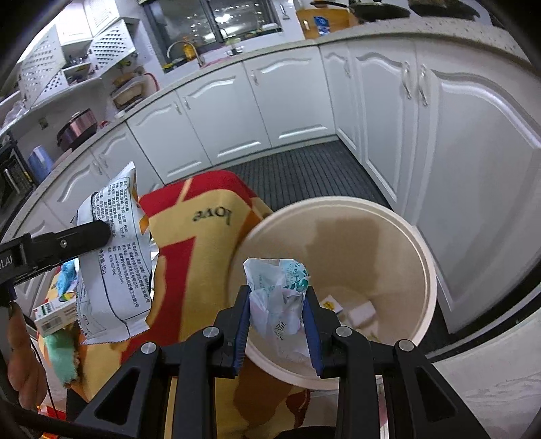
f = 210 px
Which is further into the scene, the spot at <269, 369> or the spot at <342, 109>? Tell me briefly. The spot at <342, 109> is the farther one.
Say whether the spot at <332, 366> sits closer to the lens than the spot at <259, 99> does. yes
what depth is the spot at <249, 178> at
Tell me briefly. 1276 mm or so.
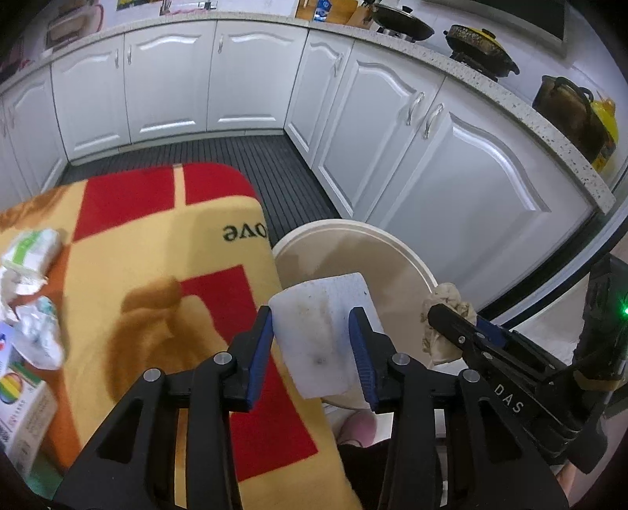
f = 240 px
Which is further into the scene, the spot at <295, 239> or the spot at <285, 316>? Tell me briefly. The spot at <295, 239> is the farther one.
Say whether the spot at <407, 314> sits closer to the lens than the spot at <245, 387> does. no
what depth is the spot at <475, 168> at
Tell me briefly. 415 mm or so.
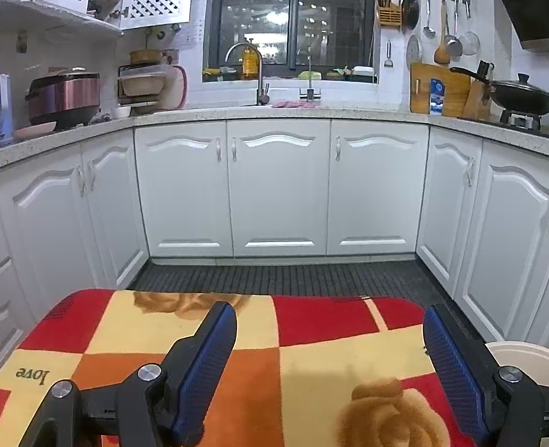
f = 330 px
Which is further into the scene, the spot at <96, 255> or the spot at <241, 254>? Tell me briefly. The spot at <241, 254> is the farther one.
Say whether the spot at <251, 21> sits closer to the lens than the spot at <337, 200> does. no
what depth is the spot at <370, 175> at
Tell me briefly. 1445 mm or so.
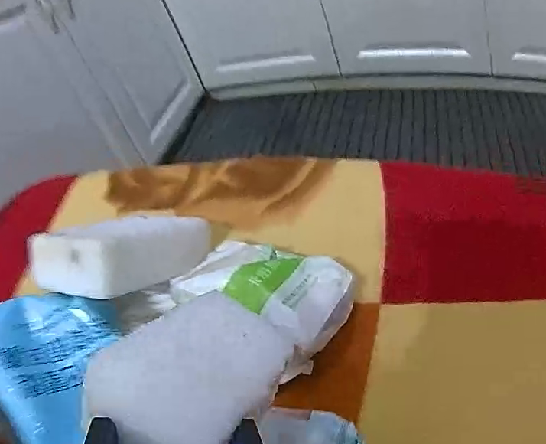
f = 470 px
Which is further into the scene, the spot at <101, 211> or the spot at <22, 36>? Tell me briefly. The spot at <22, 36> is the farther one.
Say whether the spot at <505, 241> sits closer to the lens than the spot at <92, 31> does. yes
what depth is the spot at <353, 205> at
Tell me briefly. 283 mm or so.
